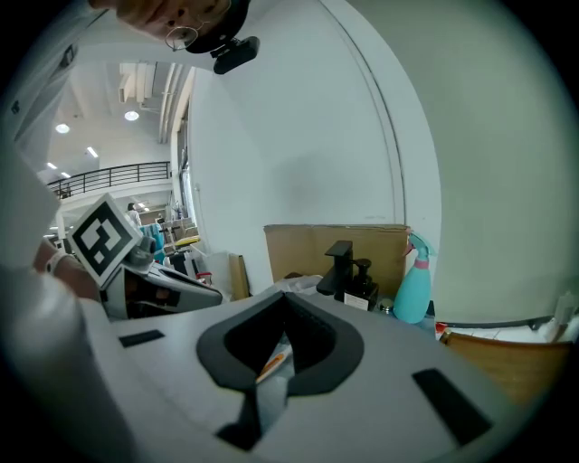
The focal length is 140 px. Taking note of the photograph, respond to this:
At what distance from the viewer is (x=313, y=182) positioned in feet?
1.563

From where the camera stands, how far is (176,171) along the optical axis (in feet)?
12.268

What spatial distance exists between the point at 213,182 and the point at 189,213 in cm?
310.3

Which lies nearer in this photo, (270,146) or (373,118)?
(373,118)

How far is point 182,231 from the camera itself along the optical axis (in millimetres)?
2237

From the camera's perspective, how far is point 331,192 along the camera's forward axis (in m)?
0.441

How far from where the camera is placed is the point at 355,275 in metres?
0.315

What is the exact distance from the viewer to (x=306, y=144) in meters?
0.458

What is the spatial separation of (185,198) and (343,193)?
4.673 metres

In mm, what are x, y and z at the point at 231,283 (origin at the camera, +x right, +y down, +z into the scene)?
(-518, 480, 1107)

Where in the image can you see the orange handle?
[274,362]

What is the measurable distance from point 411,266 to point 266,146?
0.727 metres

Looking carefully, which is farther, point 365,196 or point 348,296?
point 365,196

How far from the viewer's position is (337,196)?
0.430 meters

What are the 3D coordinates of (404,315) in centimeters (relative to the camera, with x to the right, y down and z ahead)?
(25.9, 19.4, 22.3)

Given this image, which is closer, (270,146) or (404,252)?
(404,252)

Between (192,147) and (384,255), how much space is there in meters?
2.341

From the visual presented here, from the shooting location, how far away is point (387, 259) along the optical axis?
13.06 inches
